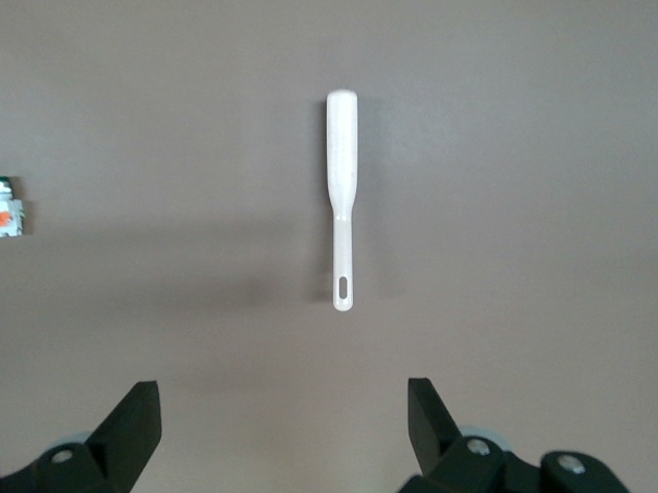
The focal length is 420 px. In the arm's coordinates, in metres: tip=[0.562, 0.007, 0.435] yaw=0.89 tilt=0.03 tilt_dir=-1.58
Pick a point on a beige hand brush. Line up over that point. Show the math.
Beige hand brush: at (340, 188)
Going straight down, the gripper lands at: (308, 234)
Error right in the picture ≈ 0.043 m
Error up in the picture ≈ 0.066 m
Picture right, in the arm's axes = (cos(yaw), sin(yaw)) = (cos(0.89), sin(0.89)) = (0.629, 0.777)
Picture up, in the arm's axes = (-sin(yaw), cos(yaw)) = (-0.777, 0.629)
Move = error right × picture right + error up × picture up = 0.043 × (0.629, 0.777) + 0.066 × (-0.777, 0.629) = (-0.024, 0.075) m
Target = tip + move = (0.562, 0.007) + (-0.024, 0.075) = (0.538, 0.082) m
Length of the move = √((-0.024)² + 0.075²) = 0.079 m
Already lined up (within 0.02 m)? 0.079 ≥ 0.02, so no
